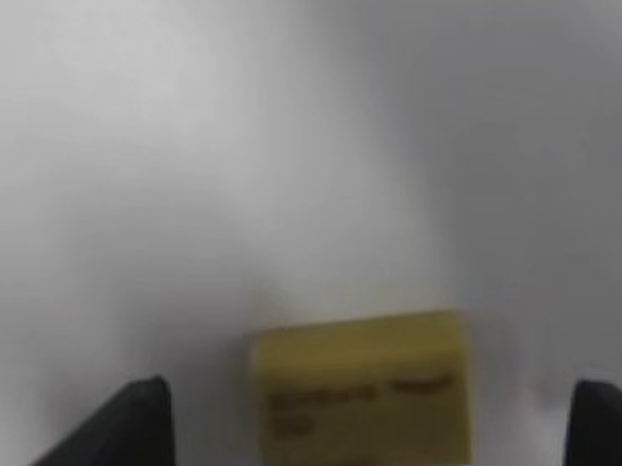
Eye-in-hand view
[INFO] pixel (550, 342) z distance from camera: 13.0 centimeters
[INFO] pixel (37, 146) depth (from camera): 11.7 centimeters
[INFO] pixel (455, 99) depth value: 11.7 centimeters
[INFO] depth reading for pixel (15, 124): 11.6 centimeters
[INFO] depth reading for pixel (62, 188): 11.9 centimeters
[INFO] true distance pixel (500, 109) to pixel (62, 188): 6.4 centimeters
